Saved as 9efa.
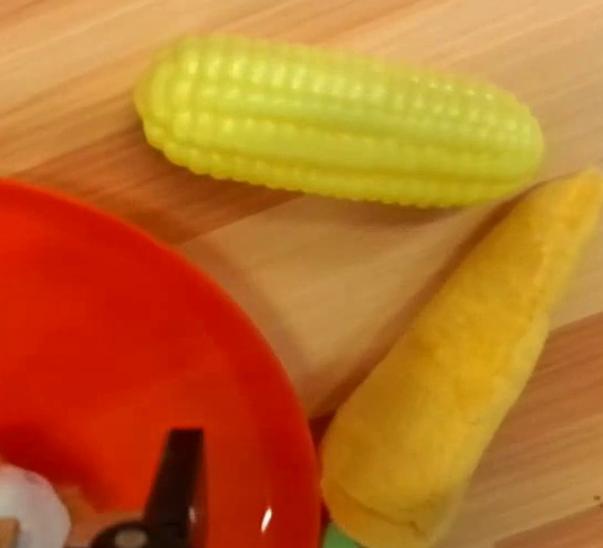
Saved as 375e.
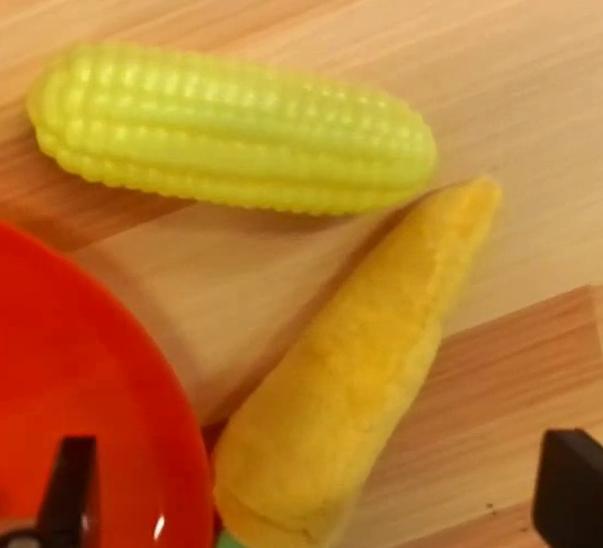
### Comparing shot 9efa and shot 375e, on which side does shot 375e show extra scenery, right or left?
right

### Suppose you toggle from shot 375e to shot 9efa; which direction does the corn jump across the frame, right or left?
right

